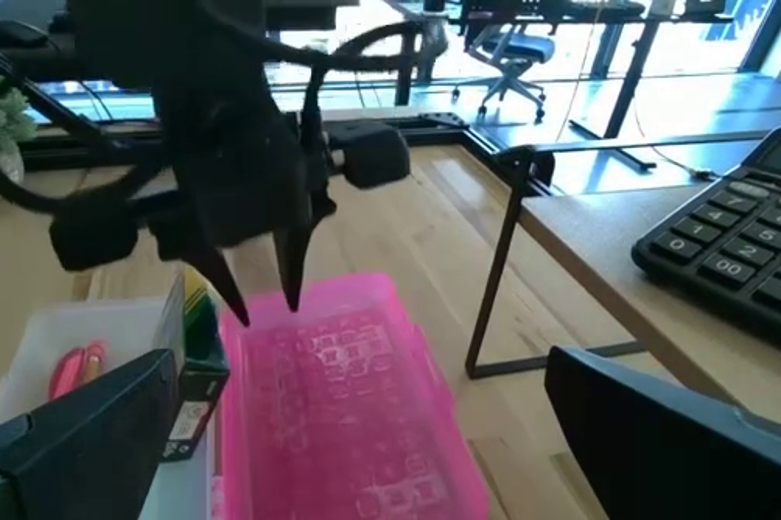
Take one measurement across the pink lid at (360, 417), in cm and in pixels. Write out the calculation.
Actual size ≈ 15.3 cm
Edge pixels: (222, 423), (452, 414)
Apparent size = √((452 - 222)² + (423 - 414)²) = 230 px
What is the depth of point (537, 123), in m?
3.384
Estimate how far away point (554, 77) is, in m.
3.427
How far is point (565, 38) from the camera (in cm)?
326.2
